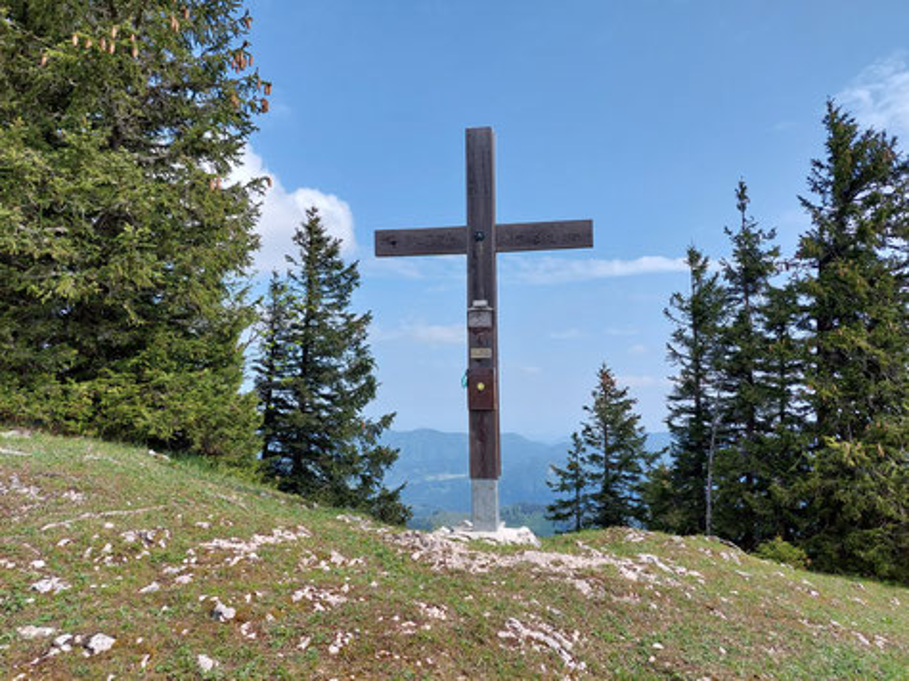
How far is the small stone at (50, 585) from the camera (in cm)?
399.1
